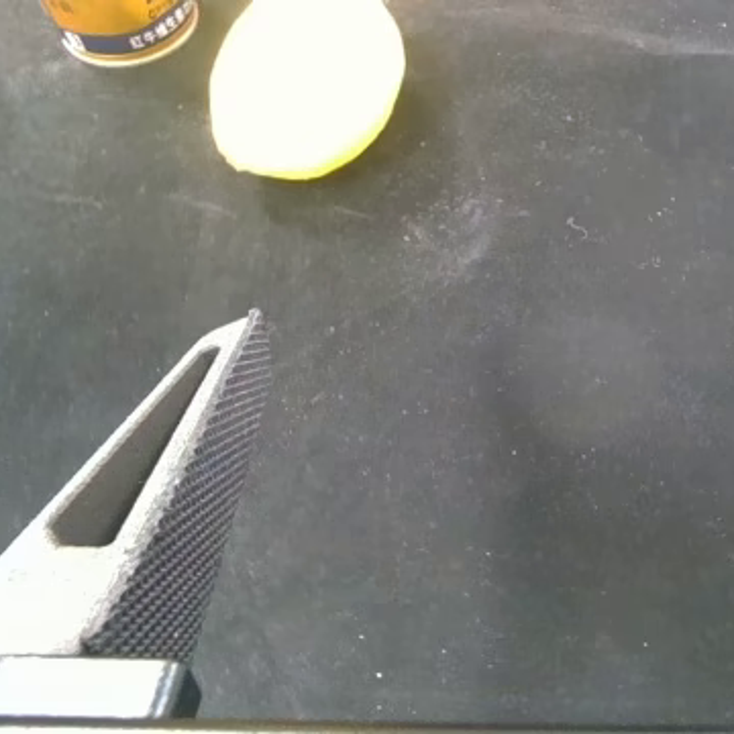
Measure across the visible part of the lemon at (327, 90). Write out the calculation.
True size ≈ 7.1 cm
Edges: (208, 90), (400, 90)
Apparent size = 400 - 208 = 192 px
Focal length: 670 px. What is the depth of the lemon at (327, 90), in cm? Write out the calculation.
Distance from the camera = focal length · true size / apparent size = 670 · 7.1 / 192 = 24.8 cm
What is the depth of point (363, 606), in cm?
20.2
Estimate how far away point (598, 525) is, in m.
0.21
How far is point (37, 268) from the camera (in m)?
0.25
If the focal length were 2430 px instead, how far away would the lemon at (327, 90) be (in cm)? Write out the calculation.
Distance from the camera = focal length · true size / apparent size = 2430 · 7.1 / 192 = 89.9 cm
